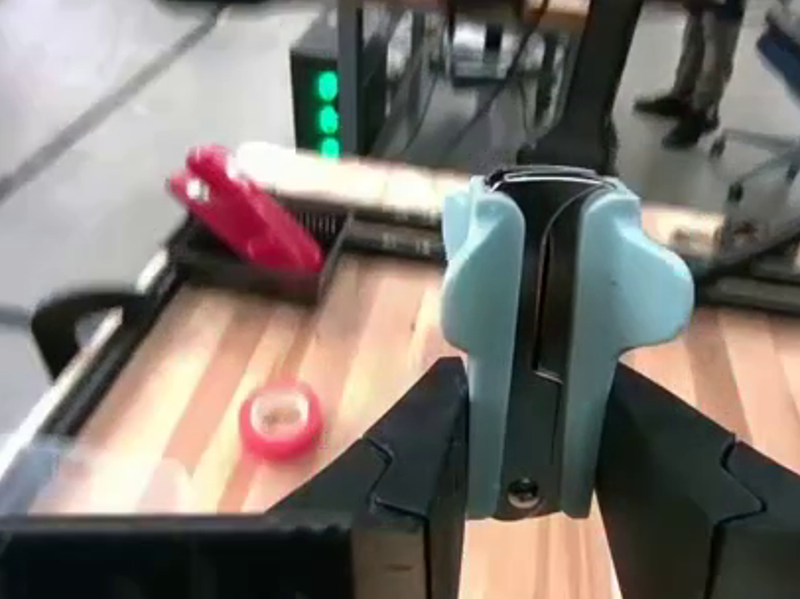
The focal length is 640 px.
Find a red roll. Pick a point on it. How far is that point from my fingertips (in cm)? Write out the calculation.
Where the fingertips would meet: pixel (532, 400), depth ≈ 11.0 cm
Red roll: pixel (282, 422), depth ≈ 49.6 cm
Ahead = object depth - fingertip depth = 49.6 - 11.0 = 38.6 cm
Right of the fingertips ≈ -15.9 cm
Down from the fingertips ≈ 8.5 cm
Total distance = sqrt(ahead^2 + right^2 + down^2) = sqrt(38.6^2 + (-15.9)^2 + 8.5^2) = 42.6 cm
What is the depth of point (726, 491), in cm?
6.4
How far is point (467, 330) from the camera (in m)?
0.086
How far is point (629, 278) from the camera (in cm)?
8.4
